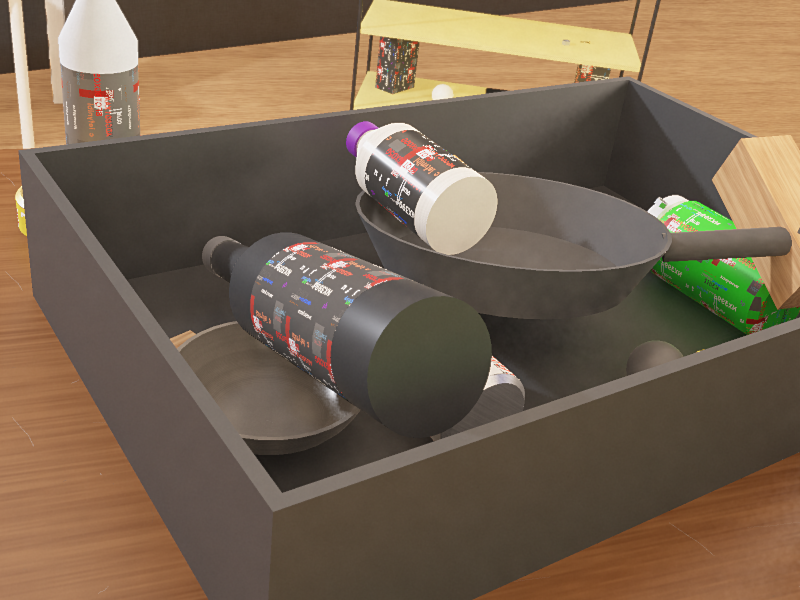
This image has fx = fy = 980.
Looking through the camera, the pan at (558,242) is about 0.82 metres away.
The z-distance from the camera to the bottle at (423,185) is 0.69 metres.
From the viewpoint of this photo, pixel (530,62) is 3.75 metres away.
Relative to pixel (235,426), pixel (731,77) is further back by 3.24 metres.
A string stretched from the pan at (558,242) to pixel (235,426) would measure 0.33 metres.
